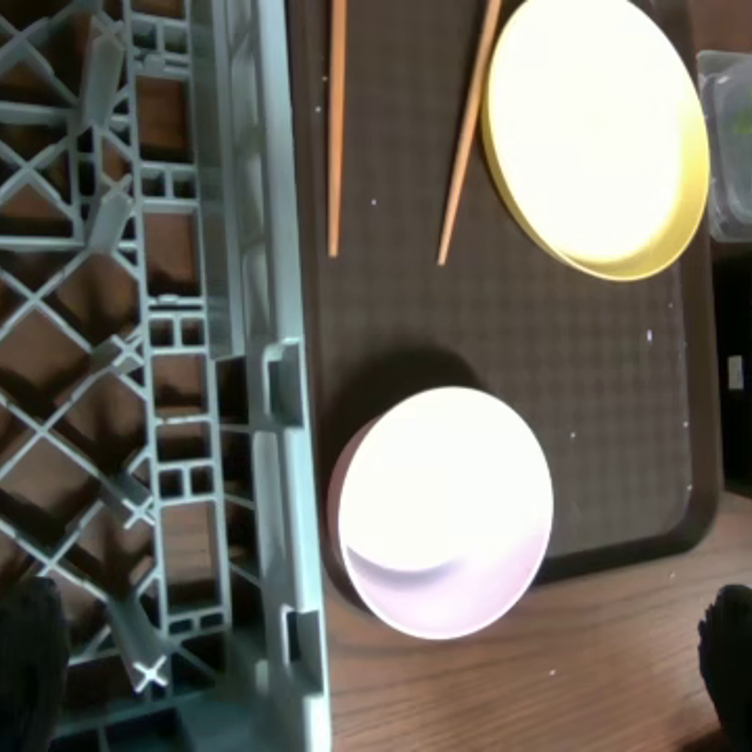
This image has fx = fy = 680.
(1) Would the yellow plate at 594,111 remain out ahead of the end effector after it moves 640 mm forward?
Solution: no
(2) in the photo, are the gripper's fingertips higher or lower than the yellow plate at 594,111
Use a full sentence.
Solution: In the photo, the gripper's fingertips appear lower than the yellow plate at 594,111.
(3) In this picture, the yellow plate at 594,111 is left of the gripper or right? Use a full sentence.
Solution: Relative to my fingers, the yellow plate at 594,111 is on my right.
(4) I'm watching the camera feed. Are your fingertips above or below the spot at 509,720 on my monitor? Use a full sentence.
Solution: The fingertips appear above the spot at 509,720 in the 2D image.
